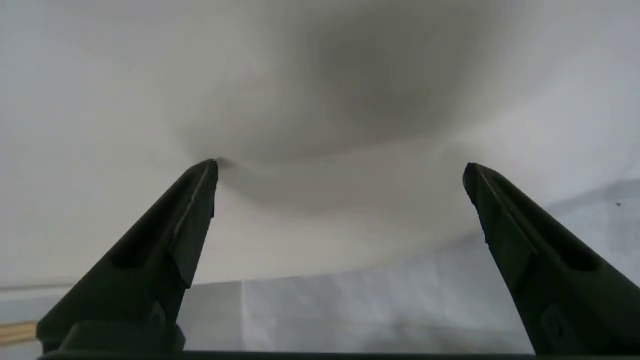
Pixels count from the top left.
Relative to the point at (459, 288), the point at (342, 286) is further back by 145 millimetres.
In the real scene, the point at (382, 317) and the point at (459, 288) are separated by 178 millimetres, point to point.
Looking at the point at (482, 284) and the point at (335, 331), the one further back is the point at (335, 331).
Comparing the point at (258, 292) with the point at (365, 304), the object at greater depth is the point at (258, 292).
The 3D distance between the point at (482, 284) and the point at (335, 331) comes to 348 millimetres.
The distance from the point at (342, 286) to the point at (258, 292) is 276 millimetres.
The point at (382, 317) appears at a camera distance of 706 millimetres.
